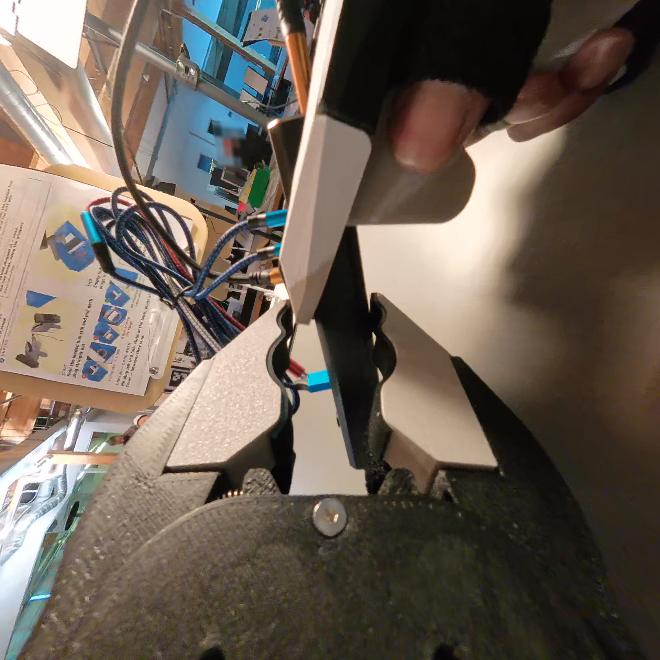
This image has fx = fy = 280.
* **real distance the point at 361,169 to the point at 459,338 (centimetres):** 11.1
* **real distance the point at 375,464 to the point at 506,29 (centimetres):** 16.7
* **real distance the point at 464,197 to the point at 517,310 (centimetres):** 6.6
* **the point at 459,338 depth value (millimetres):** 152
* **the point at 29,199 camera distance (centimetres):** 39.2
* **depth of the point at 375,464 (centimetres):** 15.2
